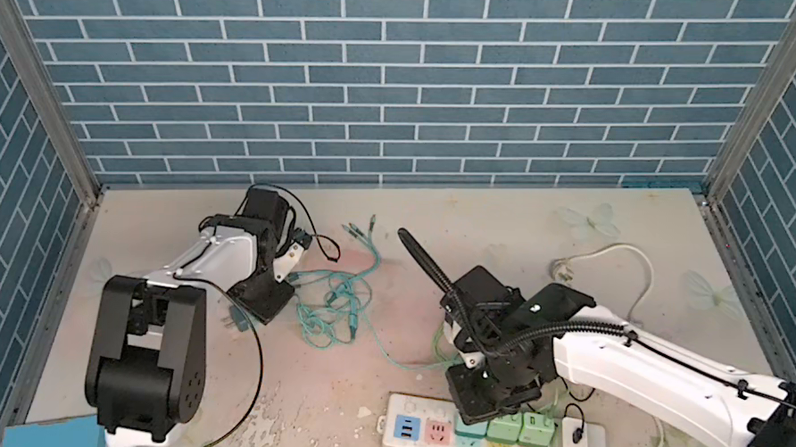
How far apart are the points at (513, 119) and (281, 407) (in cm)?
62.9
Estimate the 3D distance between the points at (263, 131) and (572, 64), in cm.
54.2
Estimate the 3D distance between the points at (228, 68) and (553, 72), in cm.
53.6
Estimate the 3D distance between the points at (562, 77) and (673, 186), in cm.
35.9
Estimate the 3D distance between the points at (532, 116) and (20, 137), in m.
0.856
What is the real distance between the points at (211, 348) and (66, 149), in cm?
47.7
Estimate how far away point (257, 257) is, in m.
0.804
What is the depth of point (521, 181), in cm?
126.9
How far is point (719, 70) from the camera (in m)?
1.087
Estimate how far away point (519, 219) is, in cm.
120.7
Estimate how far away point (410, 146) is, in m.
1.207
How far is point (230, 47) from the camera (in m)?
1.049
